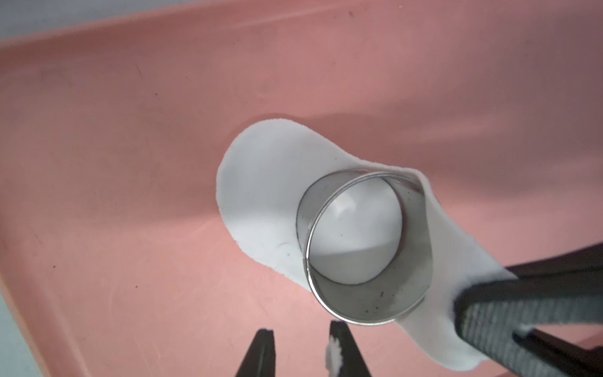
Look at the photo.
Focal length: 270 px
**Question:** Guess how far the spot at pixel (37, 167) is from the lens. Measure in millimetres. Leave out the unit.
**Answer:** 115

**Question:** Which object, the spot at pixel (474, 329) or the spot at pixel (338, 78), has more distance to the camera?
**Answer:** spot at pixel (338, 78)

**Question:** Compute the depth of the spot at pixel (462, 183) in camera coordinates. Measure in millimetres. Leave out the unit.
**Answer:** 170

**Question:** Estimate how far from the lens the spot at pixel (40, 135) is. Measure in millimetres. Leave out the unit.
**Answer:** 113

